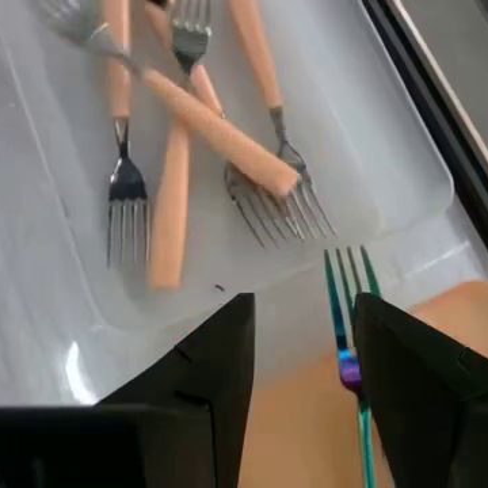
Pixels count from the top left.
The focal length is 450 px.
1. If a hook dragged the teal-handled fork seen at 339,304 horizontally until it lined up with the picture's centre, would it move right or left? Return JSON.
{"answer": "left"}
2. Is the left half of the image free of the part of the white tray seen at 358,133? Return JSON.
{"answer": "yes"}
